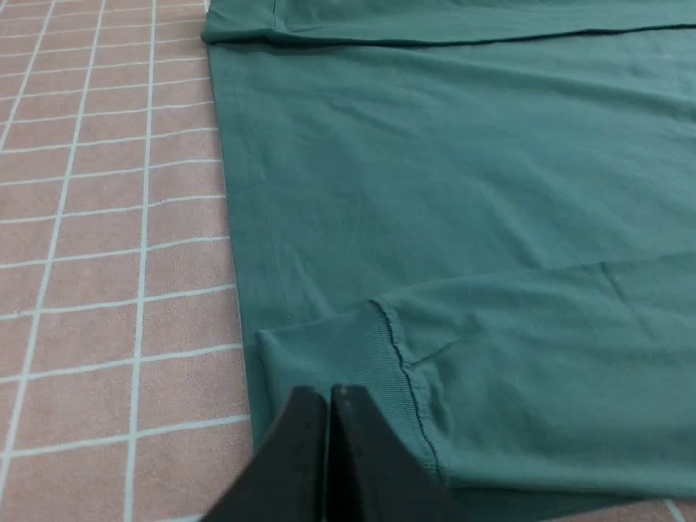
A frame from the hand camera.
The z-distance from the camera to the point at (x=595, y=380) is 28 centimetres.
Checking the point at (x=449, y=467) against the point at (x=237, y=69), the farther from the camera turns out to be the point at (x=237, y=69).
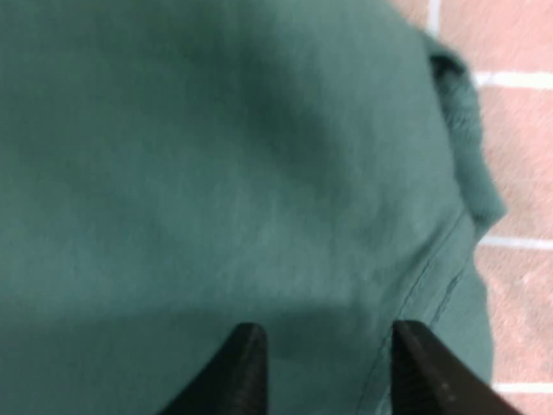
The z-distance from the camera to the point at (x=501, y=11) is 13 centimetres.
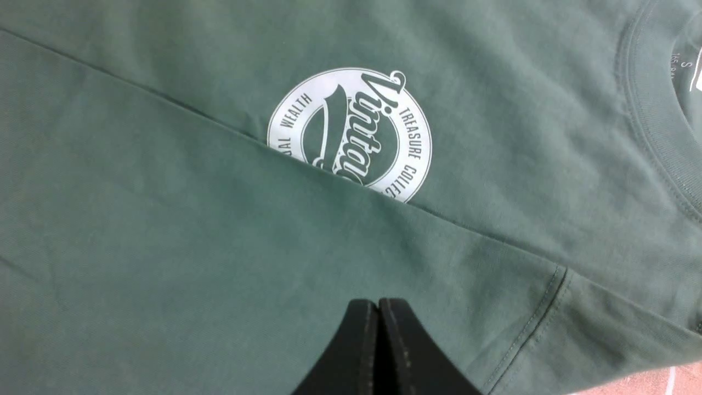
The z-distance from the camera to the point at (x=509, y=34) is 27 centimetres.
